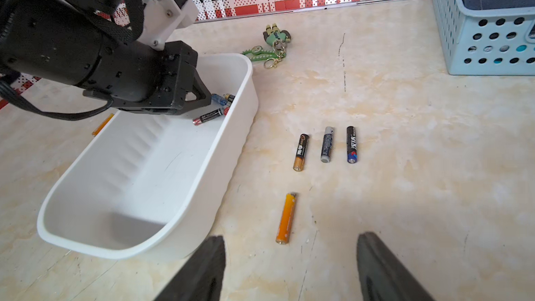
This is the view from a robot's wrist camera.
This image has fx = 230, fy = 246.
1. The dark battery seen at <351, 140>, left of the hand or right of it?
right
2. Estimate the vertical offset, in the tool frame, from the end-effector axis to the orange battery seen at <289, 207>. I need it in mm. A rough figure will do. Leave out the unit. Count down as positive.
85
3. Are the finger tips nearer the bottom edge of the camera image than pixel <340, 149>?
yes
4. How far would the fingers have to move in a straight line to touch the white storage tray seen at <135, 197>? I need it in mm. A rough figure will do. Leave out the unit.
268
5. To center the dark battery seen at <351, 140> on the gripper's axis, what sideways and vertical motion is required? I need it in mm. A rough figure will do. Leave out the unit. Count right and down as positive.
[69, 46]
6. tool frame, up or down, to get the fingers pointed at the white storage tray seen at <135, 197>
down
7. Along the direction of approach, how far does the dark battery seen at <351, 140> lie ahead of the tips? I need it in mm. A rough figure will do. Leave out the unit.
162
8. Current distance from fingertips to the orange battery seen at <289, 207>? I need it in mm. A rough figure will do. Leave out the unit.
136
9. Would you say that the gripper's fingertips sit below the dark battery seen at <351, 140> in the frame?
yes
